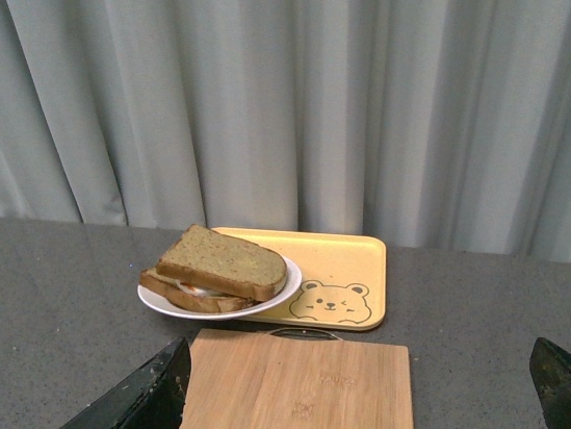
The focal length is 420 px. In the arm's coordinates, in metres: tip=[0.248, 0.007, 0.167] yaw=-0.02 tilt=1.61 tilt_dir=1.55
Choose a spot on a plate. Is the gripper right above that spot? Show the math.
Plate: pixel (156, 303)
Spot straight below the gripper: below the image
Gap right in the image ~ -0.201 m
Gap up in the image ~ 0.319 m
Image right, in the arm's axes = (cos(yaw), sin(yaw)) = (cos(-0.02), sin(-0.02)) = (1.000, -0.020)
Image up, in the arm's axes = (-sin(yaw), cos(yaw)) = (0.020, 1.000)
Move = gap right * image right + gap up * image up = -0.201 * (1.000, -0.020) + 0.319 * (0.020, 1.000) = (-0.195, 0.323) m
Target = tip + move = (0.248, 0.007) + (-0.195, 0.323) = (0.053, 0.330) m
Length of the move = sqrt((-0.195)**2 + 0.323**2) = 0.377 m
Lined up (within 0.02 m)? 0.377 >= 0.02, so no
